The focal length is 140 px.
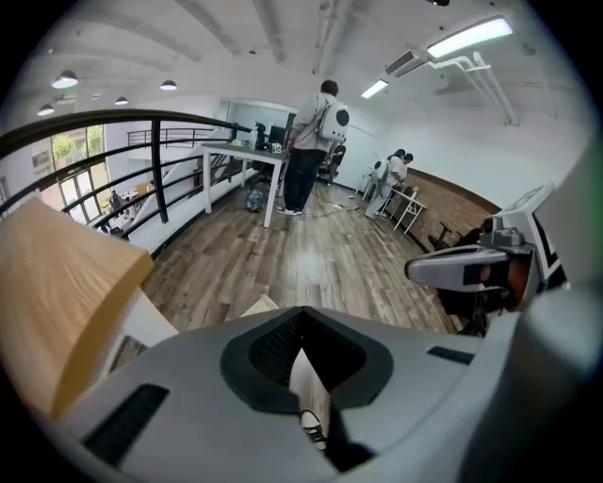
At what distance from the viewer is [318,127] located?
123.9 centimetres

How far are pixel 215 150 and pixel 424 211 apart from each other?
368.1 cm

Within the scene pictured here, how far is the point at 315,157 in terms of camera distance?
148.6 centimetres

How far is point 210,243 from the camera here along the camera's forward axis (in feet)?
3.577

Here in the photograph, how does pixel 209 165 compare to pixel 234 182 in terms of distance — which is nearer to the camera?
pixel 209 165

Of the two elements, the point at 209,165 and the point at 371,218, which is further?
the point at 371,218

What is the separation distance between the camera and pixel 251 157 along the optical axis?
3.589 feet

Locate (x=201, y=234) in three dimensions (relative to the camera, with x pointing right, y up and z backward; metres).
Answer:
(-0.903, 0.034, -1.143)

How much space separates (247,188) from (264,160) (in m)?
1.364

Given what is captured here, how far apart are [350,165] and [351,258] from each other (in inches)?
165.41

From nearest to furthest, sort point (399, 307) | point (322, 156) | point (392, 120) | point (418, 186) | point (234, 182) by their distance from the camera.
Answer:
point (399, 307)
point (322, 156)
point (234, 182)
point (418, 186)
point (392, 120)

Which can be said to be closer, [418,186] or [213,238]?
[213,238]

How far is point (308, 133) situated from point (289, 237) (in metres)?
1.138

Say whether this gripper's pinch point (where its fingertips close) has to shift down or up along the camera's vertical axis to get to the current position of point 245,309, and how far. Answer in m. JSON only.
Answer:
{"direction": "down", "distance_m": 0.374}

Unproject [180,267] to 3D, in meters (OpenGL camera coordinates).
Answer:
(-0.848, -0.209, -0.820)

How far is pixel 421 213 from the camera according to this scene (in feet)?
8.142

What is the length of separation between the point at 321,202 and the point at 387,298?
210.1 centimetres

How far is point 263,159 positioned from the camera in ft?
3.653

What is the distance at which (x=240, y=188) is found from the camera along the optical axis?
7.411ft

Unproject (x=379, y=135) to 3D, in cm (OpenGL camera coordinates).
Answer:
(266.4, 345.4, -375.9)

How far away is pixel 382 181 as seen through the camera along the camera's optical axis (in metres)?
2.370

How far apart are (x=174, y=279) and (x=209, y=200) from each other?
92.7cm

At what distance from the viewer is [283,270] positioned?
3.603ft

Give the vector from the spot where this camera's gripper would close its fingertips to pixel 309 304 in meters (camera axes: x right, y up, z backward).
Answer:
(0.058, -0.399, -0.802)

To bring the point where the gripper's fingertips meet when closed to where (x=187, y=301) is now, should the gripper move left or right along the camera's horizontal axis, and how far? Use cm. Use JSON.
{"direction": "left", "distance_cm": 67.9}

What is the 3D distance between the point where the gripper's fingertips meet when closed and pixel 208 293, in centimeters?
91.6

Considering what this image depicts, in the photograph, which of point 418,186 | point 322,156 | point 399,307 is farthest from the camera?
point 418,186
